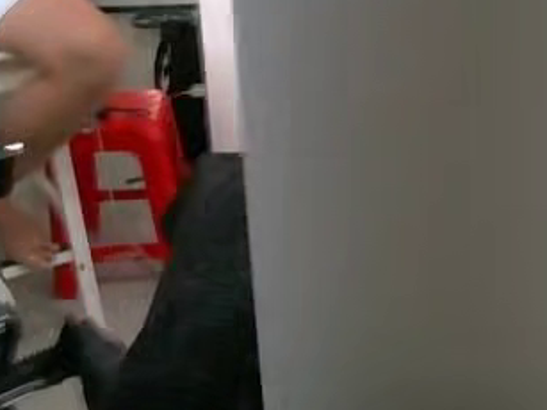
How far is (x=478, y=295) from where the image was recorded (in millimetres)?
61

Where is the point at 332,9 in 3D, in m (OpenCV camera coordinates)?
(0.005, -0.016, 0.058)

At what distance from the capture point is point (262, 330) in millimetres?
71

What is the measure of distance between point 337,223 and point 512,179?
0.052 feet

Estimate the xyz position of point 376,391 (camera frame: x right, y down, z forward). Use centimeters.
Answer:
(0.9, 1.7, 6.6)

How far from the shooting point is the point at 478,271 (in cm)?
6.1

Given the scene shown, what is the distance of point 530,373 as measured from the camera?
0.207ft

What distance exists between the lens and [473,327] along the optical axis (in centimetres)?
6.2

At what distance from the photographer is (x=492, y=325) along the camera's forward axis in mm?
62

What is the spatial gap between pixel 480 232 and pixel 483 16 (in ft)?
0.06

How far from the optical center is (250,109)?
0.232 ft

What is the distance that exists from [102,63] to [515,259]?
1142mm

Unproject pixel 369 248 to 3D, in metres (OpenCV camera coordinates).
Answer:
(0.009, 0.004, 0.063)

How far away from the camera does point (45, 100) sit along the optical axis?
44.94 inches

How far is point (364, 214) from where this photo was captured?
0.206 feet
